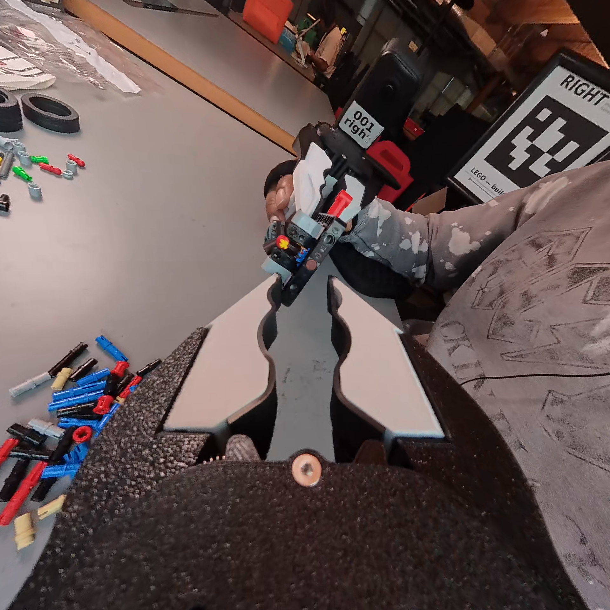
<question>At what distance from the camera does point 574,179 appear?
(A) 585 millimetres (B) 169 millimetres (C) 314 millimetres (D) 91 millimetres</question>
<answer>(C) 314 millimetres</answer>
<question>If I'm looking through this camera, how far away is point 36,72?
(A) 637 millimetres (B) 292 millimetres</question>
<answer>(B) 292 millimetres</answer>
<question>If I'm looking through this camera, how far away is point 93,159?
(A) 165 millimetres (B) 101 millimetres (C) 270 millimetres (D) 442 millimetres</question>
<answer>(C) 270 millimetres</answer>
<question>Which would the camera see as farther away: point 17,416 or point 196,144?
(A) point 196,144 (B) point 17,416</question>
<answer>(A) point 196,144</answer>
